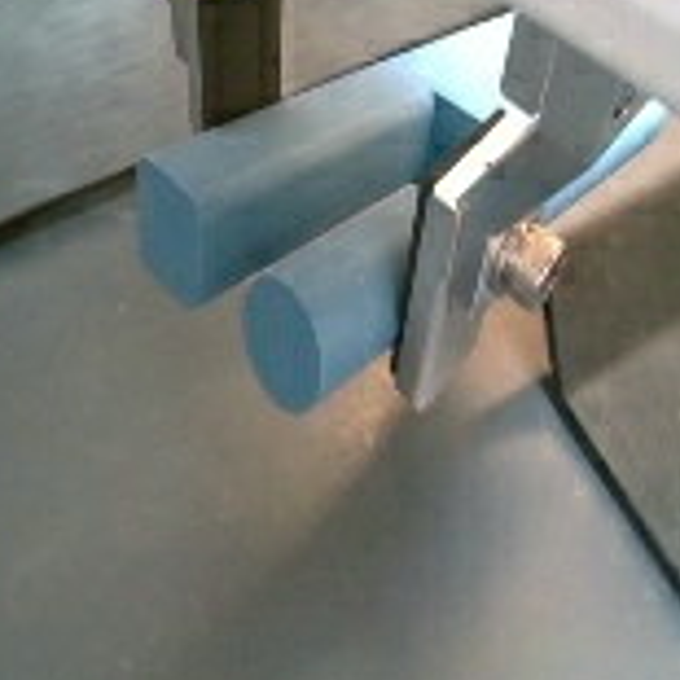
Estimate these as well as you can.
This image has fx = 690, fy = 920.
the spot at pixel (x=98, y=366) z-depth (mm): 247
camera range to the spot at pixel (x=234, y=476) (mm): 231
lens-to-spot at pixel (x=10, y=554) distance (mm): 211
